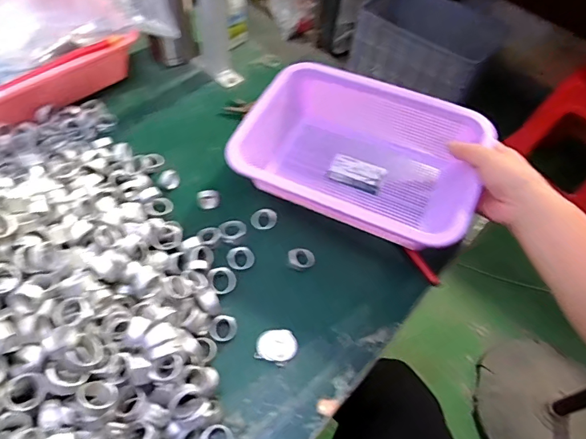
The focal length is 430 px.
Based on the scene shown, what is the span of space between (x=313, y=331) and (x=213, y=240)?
0.488 ft

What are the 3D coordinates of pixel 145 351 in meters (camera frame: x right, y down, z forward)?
(-0.122, 0.109, 0.355)

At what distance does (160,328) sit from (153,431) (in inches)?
3.05

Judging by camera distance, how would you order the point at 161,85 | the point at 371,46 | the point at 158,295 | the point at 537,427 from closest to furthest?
1. the point at 158,295
2. the point at 161,85
3. the point at 537,427
4. the point at 371,46

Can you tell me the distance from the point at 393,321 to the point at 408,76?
1363 mm

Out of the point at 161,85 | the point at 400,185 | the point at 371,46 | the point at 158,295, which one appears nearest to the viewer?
the point at 158,295

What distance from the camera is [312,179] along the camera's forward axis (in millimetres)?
546

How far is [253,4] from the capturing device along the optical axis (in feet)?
6.124

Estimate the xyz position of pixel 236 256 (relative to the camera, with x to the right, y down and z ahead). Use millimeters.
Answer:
(-63, 41, 480)

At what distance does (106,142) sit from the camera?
0.541m

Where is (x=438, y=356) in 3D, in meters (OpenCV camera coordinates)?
(0.403, 0.380, 1.209)

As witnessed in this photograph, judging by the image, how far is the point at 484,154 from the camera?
0.443 m

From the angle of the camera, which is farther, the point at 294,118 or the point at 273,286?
the point at 294,118

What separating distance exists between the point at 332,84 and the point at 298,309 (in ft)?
0.944

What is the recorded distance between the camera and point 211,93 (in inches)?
24.83

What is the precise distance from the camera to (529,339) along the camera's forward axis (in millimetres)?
1229

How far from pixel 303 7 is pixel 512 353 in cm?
153.6

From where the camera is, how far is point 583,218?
399mm

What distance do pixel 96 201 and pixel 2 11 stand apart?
13.62 inches

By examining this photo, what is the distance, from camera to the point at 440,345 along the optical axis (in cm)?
121.7

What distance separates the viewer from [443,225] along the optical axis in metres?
0.432

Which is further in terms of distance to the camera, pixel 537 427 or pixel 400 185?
pixel 537 427
